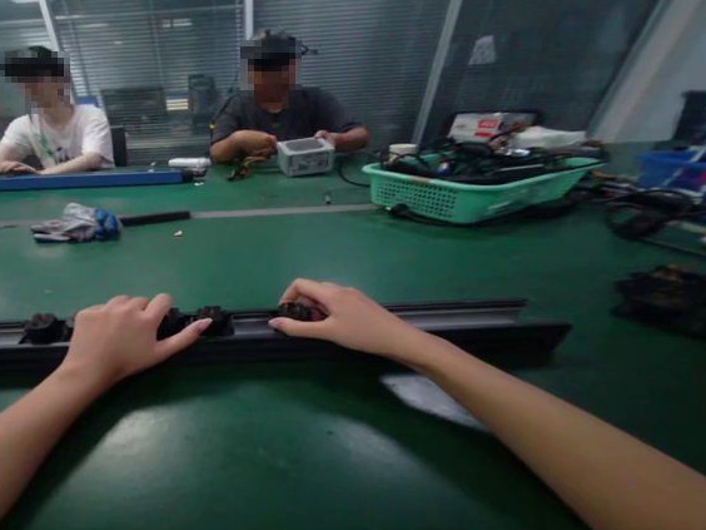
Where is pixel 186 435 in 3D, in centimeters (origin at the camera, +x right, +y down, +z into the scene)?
(-12.3, 17.8, 26.5)

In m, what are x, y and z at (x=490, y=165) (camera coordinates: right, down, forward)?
(0.278, -0.284, 1.092)

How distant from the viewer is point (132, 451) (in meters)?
0.240

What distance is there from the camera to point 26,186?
1.081 metres

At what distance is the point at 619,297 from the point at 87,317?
2.005 ft

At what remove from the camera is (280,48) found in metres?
1.480

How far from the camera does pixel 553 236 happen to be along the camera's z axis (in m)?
0.857

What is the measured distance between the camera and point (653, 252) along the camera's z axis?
79.9 centimetres

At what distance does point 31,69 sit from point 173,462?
1822 mm

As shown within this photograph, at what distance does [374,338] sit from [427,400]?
0.088 m

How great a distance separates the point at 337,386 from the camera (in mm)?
351

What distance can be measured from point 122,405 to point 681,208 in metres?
1.049

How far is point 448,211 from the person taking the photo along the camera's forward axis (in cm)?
86.5

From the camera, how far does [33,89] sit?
134.6cm

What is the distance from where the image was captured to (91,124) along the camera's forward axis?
4.718 ft

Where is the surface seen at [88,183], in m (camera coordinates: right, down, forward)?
(-0.825, -0.366, 1.116)
